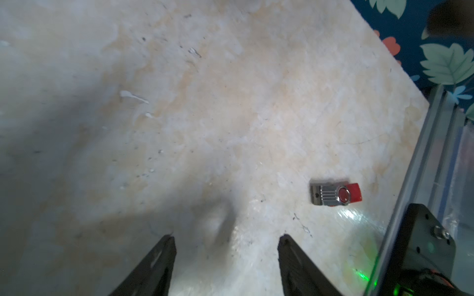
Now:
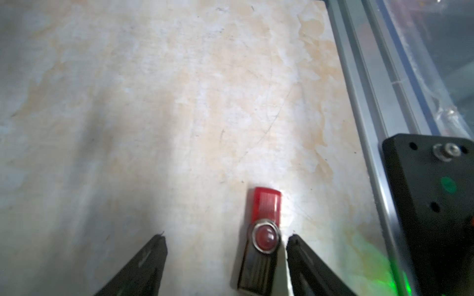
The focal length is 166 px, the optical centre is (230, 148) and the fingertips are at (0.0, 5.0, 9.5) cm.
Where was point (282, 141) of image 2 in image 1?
[364, 155]
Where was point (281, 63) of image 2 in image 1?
[387, 116]
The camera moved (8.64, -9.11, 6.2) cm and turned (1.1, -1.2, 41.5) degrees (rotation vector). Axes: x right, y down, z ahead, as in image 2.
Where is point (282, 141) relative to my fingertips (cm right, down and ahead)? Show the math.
Same point in image 1: (364, 155)
Lens distortion: small
With the camera's turn undone = (364, 155) rotated by (-1.1, 1.2, -41.5) degrees = (341, 65)
Disparity in y = 65 − 141 = -76 px
Pixels from centre = 65 − 148 = -83 px
Depth = (focal length × move down − pixels from centre × move ahead) ÷ disparity = (166 × (-9.11) − (-83) × 6.2) ÷ (-76) = (-1512.26 − (-514.6)) ÷ (-76) = -997.66 ÷ (-76) = 13.1 cm
Right of the camera = (x − centre x) × depth ÷ focal length = (282 − 230) × 13.1 ÷ 166 = 4.1 cm
Down from the camera = (y − centre y) × depth ÷ focal length = (141 − 148) × 13.1 ÷ 166 = -0.6 cm
Offset = (right, down, depth) − fingertips = (4.1, -0.6, 13.1) − (0.0, 5.0, 9.5) = (4.1, -5.6, 3.6) cm
If I closed now, would that point be between the fingertips? no
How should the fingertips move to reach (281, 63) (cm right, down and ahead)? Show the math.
Same point in image 1: (387, 116)
Lens distortion: small
With the camera's turn undone = (387, 116) rotated by (-1.1, 1.2, -41.5) degrees = (331, 21)
Disparity in x = 331 − 281 = 50 px
Pixels from centre = 331 − 230 = 101 px
Depth = (focal length × move right − pixels from centre × move ahead) ÷ disparity = (166 × 8.64 − 101 × 6.2) ÷ 50 = (1434.24 − 626.2) ÷ 50 = 808.04 ÷ 50 = 16.2 cm
Right of the camera ≈ 5.0 cm
Down from the camera ≈ -7.7 cm
Offset = (right, down, depth) − fingertips = (5.0, -7.7, 16.2) − (0.0, 5.0, 9.5) = (5.0, -12.7, 6.7) cm
If I closed now, would that point be between the fingertips? no
